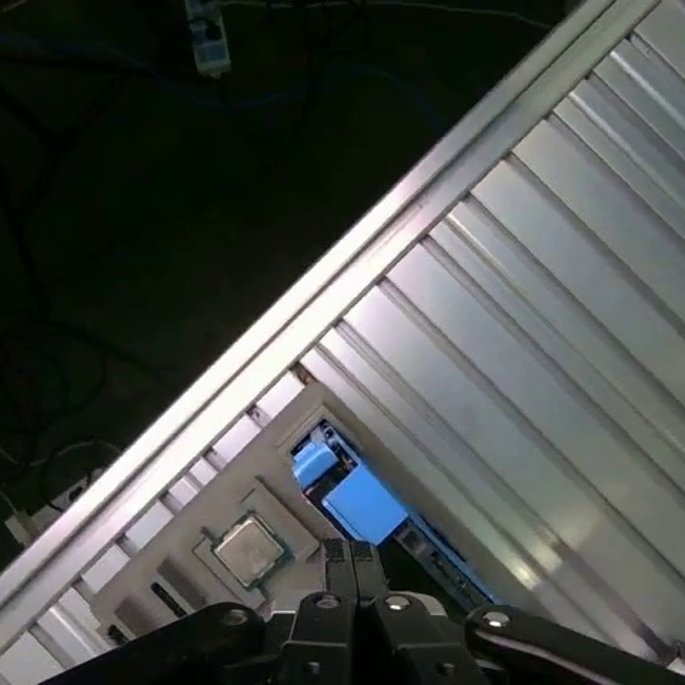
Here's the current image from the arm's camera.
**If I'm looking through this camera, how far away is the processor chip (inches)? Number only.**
13.5

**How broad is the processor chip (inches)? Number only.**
1.3

